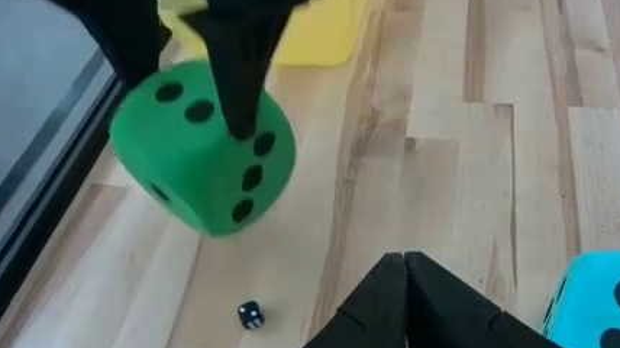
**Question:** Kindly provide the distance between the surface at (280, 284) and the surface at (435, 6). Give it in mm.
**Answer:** I get 331 mm.

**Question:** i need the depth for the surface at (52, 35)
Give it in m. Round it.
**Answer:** Somewhere near 2.35 m.

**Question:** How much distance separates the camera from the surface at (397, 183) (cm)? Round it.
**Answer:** 36 cm.

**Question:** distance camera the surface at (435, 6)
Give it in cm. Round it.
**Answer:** It's roughly 48 cm from the lens.

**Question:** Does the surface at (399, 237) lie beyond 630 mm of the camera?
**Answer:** No

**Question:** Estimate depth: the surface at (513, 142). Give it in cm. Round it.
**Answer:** I'd say 36 cm.

